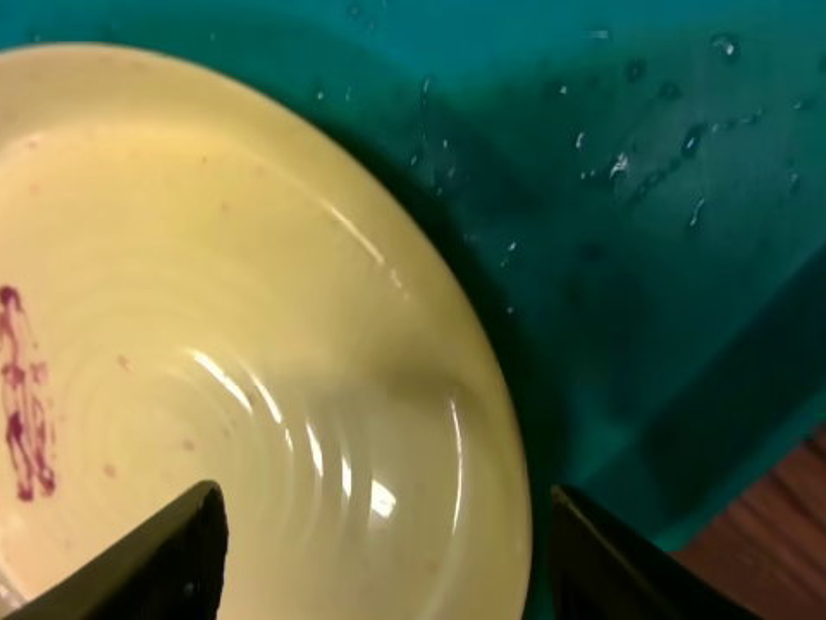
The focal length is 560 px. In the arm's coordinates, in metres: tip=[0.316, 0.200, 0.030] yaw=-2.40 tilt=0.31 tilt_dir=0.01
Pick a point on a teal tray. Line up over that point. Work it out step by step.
Teal tray: at (699, 291)
Where the gripper would land: (406, 455)
Gap right in the image ≈ 0.054 m
Gap up in the image ≈ 0.035 m
Image right, in the arm's axes = (cos(yaw), sin(yaw)) = (cos(-2.40), sin(-2.40)) = (-0.737, -0.675)
Image up, in the arm's axes = (-sin(yaw), cos(yaw)) = (0.675, -0.737)
Move = gap right × image right + gap up × image up = 0.054 × (-0.737, -0.675) + 0.035 × (0.675, -0.737) = (-0.016, -0.062) m
Goal = tip + move = (0.316, 0.200) + (-0.016, -0.062) = (0.300, 0.138) m
Length of the move = √((-0.016)² + (-0.062)²) = 0.064 m
Already lined up (within 0.02 m)? 0.064 ≥ 0.02, so no
